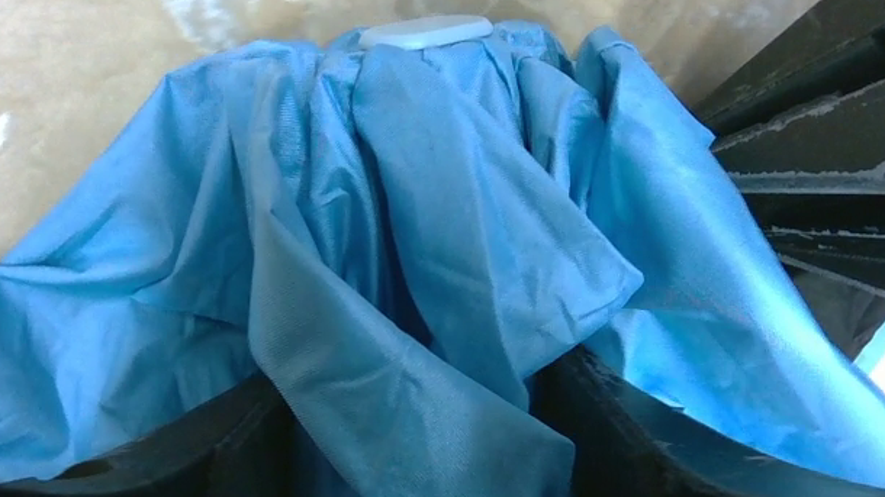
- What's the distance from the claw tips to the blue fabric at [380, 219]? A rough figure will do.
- about 0.06 m
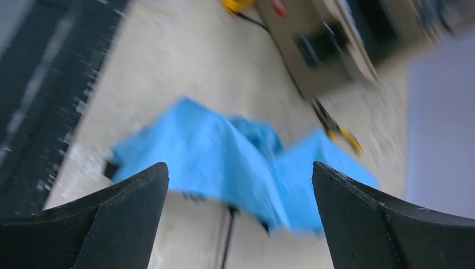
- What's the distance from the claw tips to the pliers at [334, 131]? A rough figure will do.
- about 0.43 m
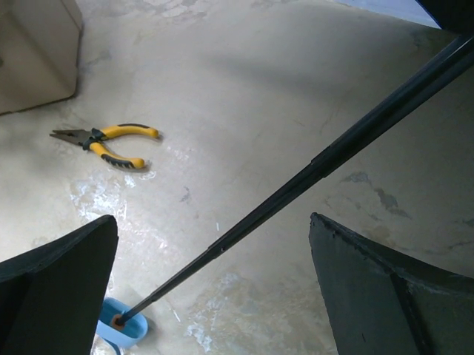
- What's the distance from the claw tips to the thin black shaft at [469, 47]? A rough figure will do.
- about 0.12 m
